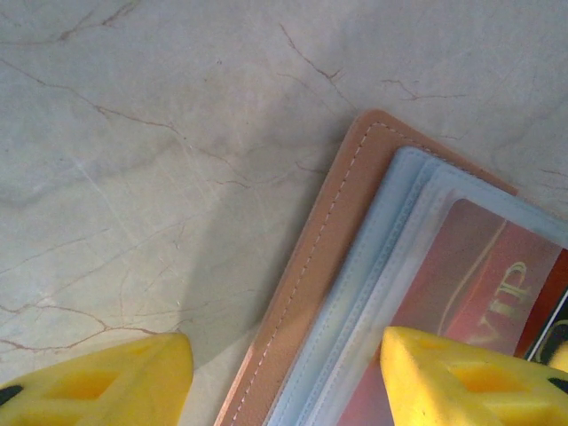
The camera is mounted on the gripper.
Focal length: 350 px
Q: the depth at the point at 374,407? Roughly is fine.
A: 10 centimeters
Q: the depth at the point at 527,328? Roughly is fine.
A: 11 centimeters
Q: the depth at the point at 436,239? Roughly is fine.
A: 9 centimeters
Q: the depth at the point at 39,162? Roughly is fine.
A: 7 centimeters
Q: the depth at the point at 536,318? Roughly is fine.
A: 11 centimeters
